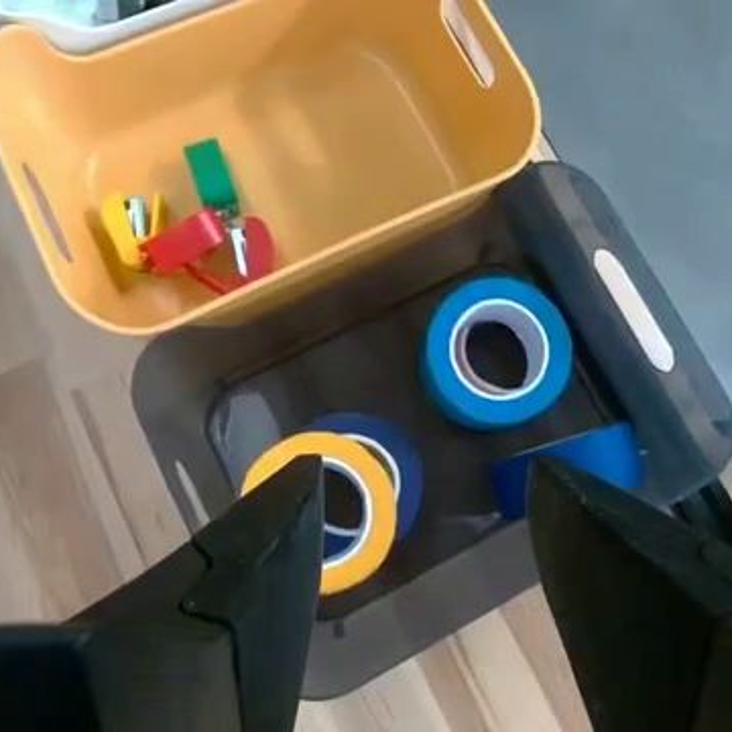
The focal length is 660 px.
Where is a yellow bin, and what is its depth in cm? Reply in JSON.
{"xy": [362, 98], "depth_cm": 34.6}
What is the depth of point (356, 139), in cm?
34.1
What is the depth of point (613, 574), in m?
0.076
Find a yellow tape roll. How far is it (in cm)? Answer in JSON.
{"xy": [348, 568], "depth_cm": 24.8}
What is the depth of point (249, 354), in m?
0.316
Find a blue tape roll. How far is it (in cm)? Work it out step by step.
Location: (503, 301)
Endpoints: (427, 386), (562, 319)
Size in pixels = √((562 - 427)² + (386 - 319)²) = 151 px
Physical size ≈ 6.4 cm
Distance = focal length · physical size / size in pixels = 660 · 6.4 / 151 = 28.0 cm
